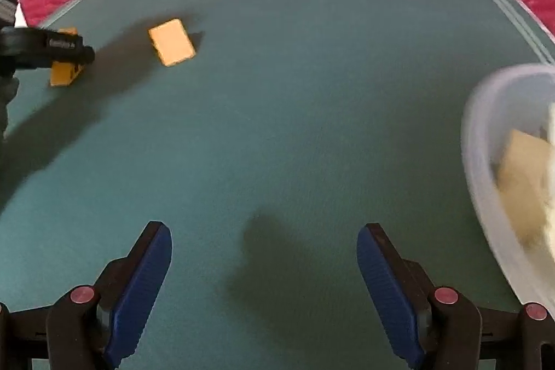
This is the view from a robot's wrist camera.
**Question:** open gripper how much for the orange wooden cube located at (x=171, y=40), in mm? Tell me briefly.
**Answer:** The orange wooden cube located at (x=171, y=40): about 32 mm.

